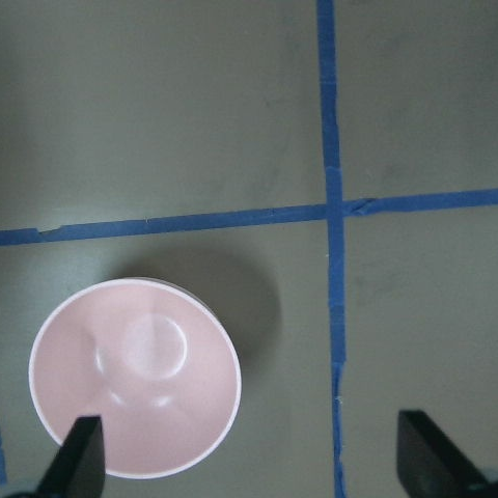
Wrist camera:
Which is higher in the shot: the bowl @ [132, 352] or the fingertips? the bowl @ [132, 352]
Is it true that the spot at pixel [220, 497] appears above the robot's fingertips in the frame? no
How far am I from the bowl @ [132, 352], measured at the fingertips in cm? 16.8 cm
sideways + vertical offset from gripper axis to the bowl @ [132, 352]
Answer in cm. 6.5 cm left, 2.5 cm down
